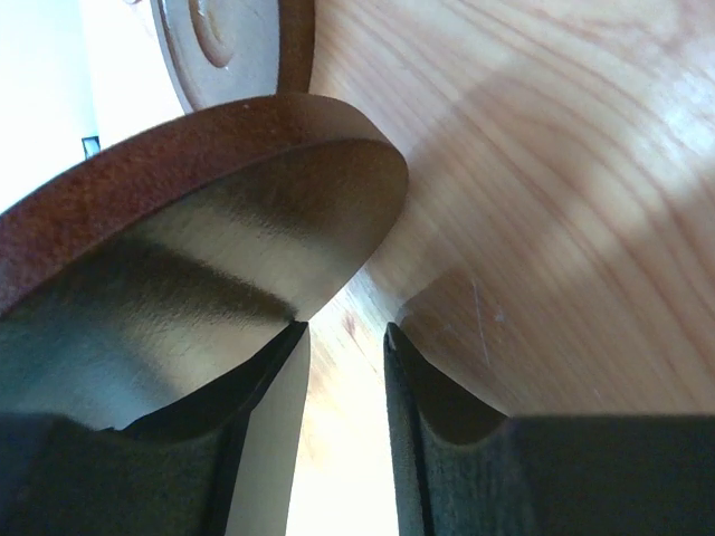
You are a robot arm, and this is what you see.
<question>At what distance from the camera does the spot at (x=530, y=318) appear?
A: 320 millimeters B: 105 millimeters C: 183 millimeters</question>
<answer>B: 105 millimeters</answer>
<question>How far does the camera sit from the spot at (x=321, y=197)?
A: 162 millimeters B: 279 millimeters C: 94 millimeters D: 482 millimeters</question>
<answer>C: 94 millimeters</answer>
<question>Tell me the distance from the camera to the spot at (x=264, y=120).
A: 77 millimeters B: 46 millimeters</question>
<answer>A: 77 millimeters</answer>
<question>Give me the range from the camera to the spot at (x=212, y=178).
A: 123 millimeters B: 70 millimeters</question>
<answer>B: 70 millimeters</answer>
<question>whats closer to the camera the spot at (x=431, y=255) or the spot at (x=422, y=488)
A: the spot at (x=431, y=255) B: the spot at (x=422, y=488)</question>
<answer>B: the spot at (x=422, y=488)</answer>
